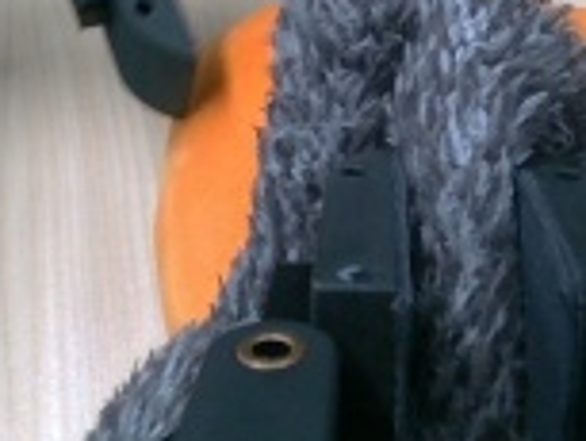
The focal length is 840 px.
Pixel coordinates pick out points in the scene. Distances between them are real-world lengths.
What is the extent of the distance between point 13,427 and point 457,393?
16.8 centimetres

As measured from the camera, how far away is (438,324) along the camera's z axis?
0.282 ft

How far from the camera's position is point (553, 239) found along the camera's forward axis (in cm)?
7.6

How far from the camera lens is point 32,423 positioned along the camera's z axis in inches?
8.82

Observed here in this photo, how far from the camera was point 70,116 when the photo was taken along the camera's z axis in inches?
12.08

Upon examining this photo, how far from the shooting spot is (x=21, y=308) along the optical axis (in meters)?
0.250

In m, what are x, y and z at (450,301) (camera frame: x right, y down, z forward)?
(0.016, 0.008, 0.086)

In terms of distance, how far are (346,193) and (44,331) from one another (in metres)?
0.177

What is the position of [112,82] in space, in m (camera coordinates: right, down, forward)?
(-0.067, -0.052, 0.317)

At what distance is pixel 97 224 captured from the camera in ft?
0.879

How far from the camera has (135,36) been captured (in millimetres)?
140

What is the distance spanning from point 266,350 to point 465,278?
27 mm

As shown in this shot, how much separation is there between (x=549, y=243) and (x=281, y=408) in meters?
0.031

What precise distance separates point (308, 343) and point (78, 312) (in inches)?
7.43

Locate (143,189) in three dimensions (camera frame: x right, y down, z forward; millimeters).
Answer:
(-48, -10, 276)

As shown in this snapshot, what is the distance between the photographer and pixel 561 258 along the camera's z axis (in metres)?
0.073

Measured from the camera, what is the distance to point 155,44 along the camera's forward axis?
0.139m
